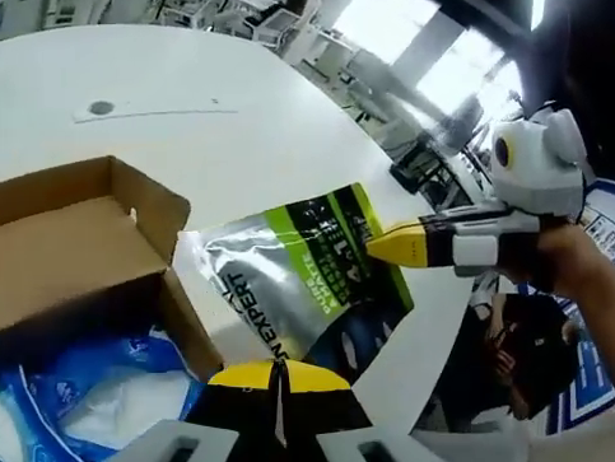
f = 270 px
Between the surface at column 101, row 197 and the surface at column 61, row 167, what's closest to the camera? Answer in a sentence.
Of the surface at column 101, row 197 and the surface at column 61, row 167, the shallower in depth is the surface at column 61, row 167.

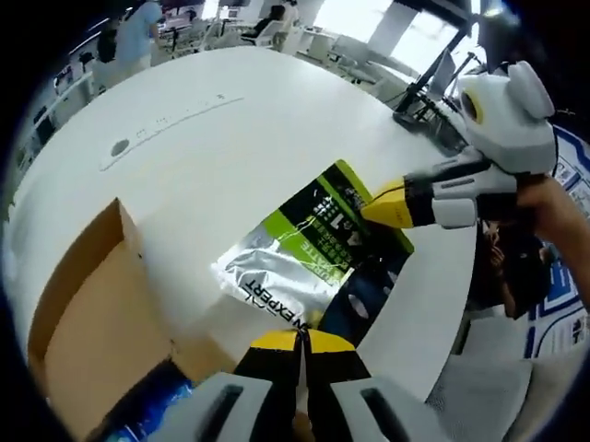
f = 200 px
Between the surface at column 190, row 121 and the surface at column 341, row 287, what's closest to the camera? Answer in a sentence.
Of the surface at column 190, row 121 and the surface at column 341, row 287, the shallower in depth is the surface at column 341, row 287.

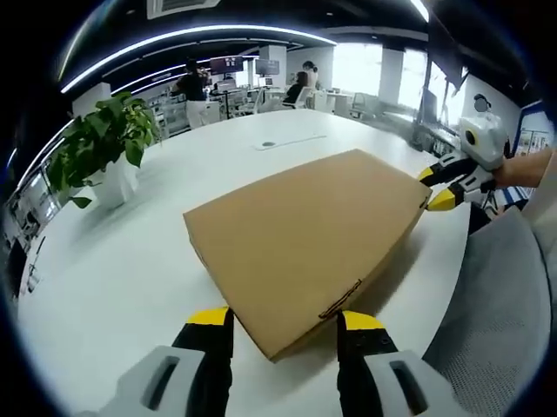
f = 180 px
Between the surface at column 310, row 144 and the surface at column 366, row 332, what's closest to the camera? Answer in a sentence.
Of the surface at column 310, row 144 and the surface at column 366, row 332, the shallower in depth is the surface at column 366, row 332.

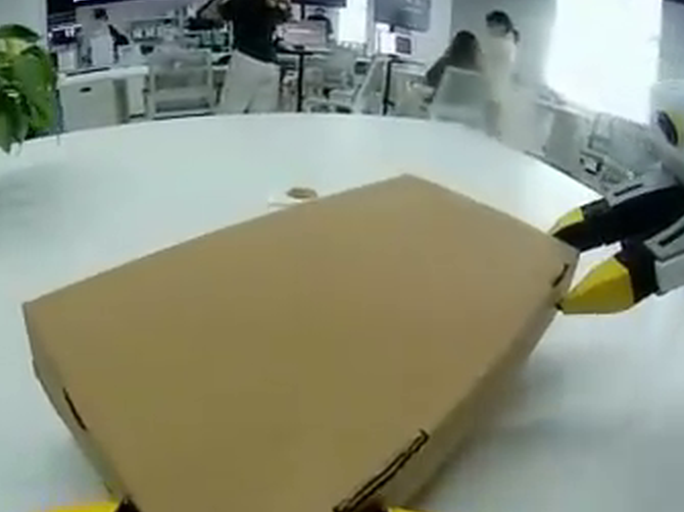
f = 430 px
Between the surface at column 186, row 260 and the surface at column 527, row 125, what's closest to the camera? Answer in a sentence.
Of the surface at column 186, row 260 and the surface at column 527, row 125, the shallower in depth is the surface at column 186, row 260.

